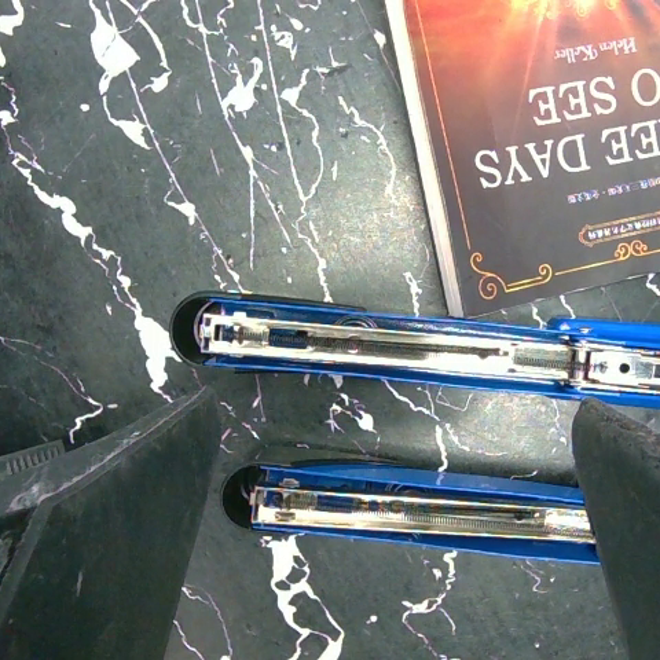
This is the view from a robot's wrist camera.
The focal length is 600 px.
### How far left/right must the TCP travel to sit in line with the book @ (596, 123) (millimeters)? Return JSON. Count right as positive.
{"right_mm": 74}

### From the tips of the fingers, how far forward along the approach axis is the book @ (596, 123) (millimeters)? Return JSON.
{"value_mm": 119}

